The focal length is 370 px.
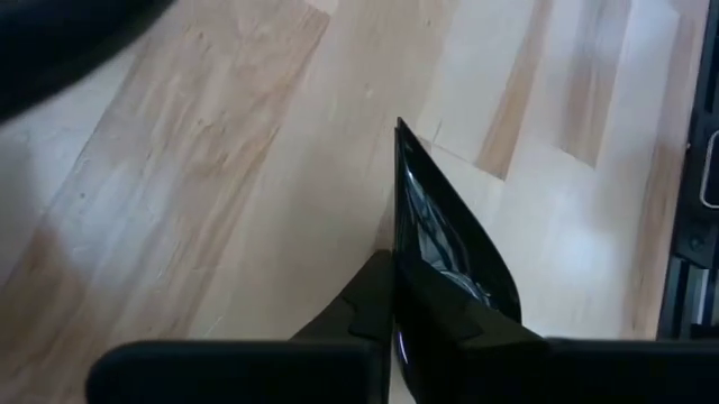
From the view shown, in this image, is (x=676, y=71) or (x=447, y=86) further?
(x=676, y=71)

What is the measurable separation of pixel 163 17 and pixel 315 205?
74 mm

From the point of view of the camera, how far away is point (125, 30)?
0.107 meters

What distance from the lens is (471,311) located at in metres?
0.068

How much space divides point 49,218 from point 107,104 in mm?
35

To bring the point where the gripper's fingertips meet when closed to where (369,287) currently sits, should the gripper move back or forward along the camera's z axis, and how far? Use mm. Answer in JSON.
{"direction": "back", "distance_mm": 31}

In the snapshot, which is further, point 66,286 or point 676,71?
point 676,71

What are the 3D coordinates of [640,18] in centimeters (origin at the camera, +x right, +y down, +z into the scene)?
(14.3, -9.6, 18.5)

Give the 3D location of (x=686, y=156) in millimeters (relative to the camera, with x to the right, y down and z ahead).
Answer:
(165, -25, 182)

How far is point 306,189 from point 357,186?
0.058 feet

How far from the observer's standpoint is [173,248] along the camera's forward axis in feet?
0.343

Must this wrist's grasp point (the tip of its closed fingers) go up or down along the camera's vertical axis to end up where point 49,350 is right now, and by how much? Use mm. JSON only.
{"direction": "down", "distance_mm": 18}

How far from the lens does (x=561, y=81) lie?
0.161 meters

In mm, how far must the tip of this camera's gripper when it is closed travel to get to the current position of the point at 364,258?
16

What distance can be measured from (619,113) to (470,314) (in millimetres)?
159

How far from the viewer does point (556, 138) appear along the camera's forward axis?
156mm

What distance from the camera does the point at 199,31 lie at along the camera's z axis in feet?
0.374

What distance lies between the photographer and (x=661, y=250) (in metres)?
0.167

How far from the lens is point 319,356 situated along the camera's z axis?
3.5 cm

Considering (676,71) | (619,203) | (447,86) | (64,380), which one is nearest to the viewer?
(64,380)

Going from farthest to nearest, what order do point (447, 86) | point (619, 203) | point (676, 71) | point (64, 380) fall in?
1. point (676, 71)
2. point (619, 203)
3. point (447, 86)
4. point (64, 380)

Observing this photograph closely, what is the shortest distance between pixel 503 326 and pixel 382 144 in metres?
0.081

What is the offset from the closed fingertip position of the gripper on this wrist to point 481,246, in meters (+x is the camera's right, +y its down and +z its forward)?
(0.028, -0.006, 0.007)

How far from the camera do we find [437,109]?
0.138 m

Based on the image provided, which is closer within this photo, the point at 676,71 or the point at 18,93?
the point at 18,93

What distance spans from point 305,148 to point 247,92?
0.025 metres

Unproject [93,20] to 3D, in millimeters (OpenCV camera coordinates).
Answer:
(-78, -54, 105)
